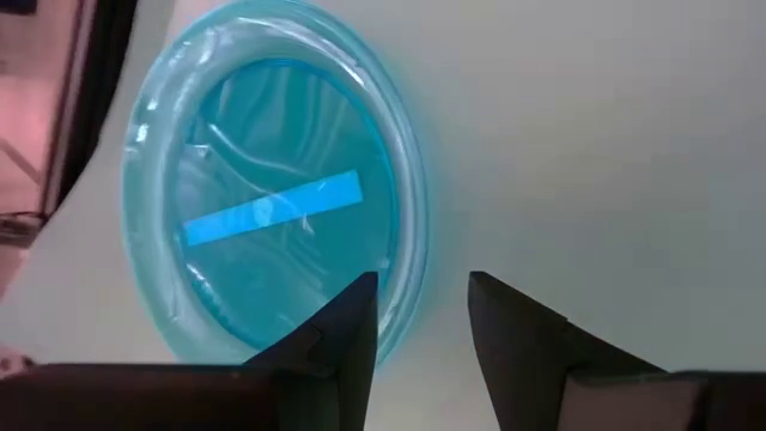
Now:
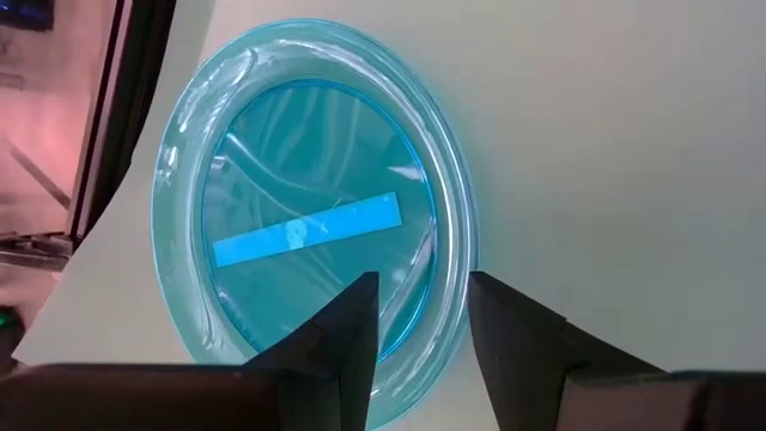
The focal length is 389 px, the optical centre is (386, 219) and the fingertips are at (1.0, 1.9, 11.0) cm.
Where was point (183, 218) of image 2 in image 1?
[154, 195]
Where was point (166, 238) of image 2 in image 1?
[136, 215]
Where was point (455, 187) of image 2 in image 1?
[413, 166]
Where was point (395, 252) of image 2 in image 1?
[357, 228]
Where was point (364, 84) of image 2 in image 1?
[329, 64]
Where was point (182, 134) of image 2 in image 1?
[151, 112]
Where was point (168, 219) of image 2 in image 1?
[138, 196]
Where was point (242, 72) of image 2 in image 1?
[207, 52]
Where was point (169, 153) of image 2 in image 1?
[138, 130]
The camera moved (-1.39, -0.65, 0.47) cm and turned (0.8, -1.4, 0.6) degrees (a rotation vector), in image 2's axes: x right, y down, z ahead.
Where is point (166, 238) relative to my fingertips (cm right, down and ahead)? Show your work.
Match in image 1: (136, 215)
Lens distortion: small, but the point shifts too little to triangulate reliably
Depth by eye ≈ 20.7 cm
Right of the camera = (x - centre x) * depth / focal length = (166 - 386) * 20.7 / 389 = -11.7 cm
Down from the camera = (y - centre y) * depth / focal length = (238 - 219) * 20.7 / 389 = 1.0 cm
From the fingertips = (right, down, depth) - fingertips = (-11.7, 1.0, 20.7) - (1.0, 1.9, 11.0) = (-12.7, -0.9, 9.7) cm
Would closing now pinch that exact spot? no
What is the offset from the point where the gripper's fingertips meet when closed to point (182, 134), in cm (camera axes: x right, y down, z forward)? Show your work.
Match in image 1: (151, 112)
Lens distortion: small, but the point shifts too little to triangulate reliably
Depth by eye ≈ 19.8 cm
Right of the camera = (x - centre x) * depth / focal length = (182 - 386) * 19.8 / 389 = -10.4 cm
Down from the camera = (y - centre y) * depth / focal length = (134 - 219) * 19.8 / 389 = -4.3 cm
From the fingertips = (right, down, depth) - fingertips = (-10.4, -4.3, 19.8) - (1.0, 1.9, 11.0) = (-11.4, -6.2, 8.8) cm
Would closing now pinch that exact spot? no
